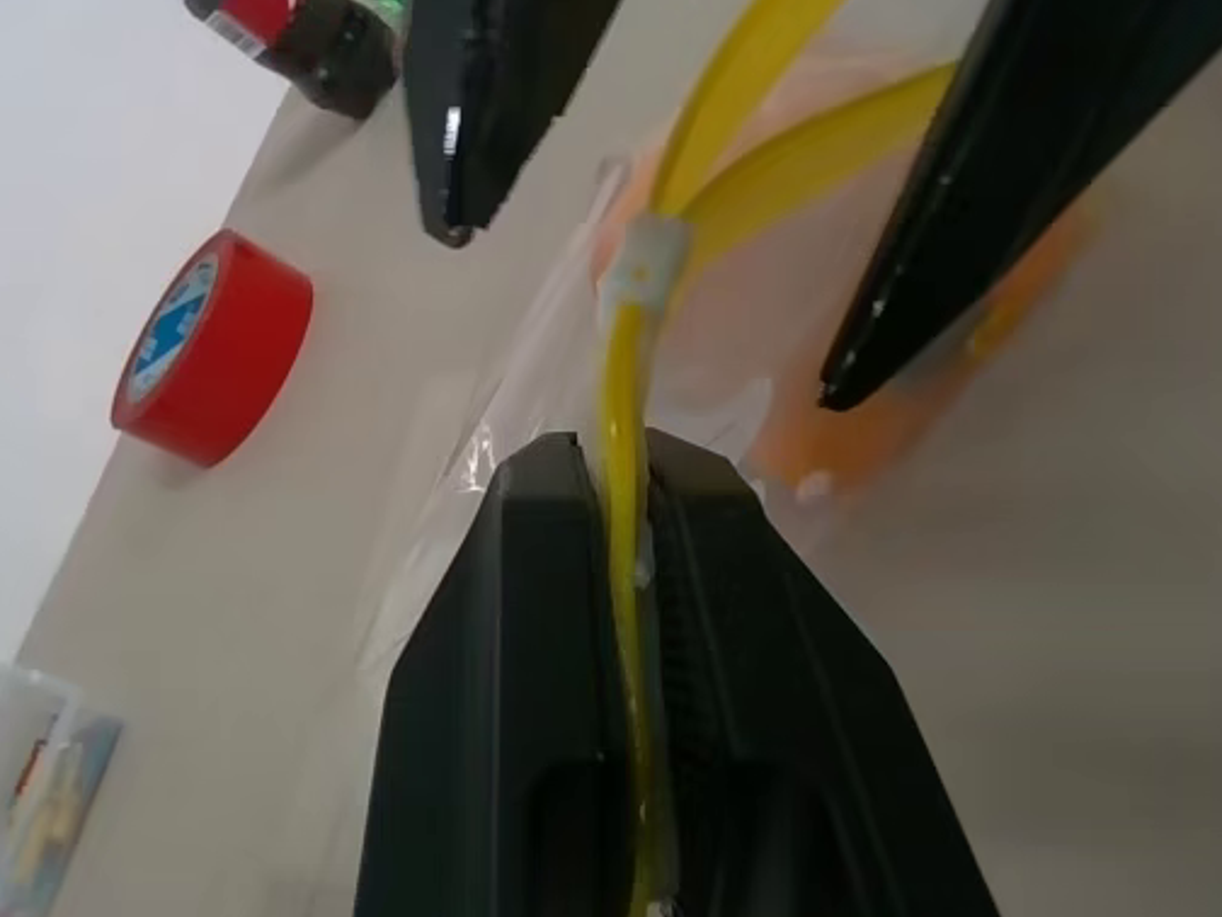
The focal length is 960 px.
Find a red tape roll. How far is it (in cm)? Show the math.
Position in the image: (214, 352)
Opposite edges: (163, 447), (268, 256)
Apparent size = sqrt((268 - 163)**2 + (447 - 256)**2) = 218 px
Real size ~ 9.8 cm
Distance = focal length * real size / apparent size = 960 * 9.8 / 218 = 43.2 cm
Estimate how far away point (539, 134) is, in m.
0.081
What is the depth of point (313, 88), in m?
0.493
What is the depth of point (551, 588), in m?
0.066
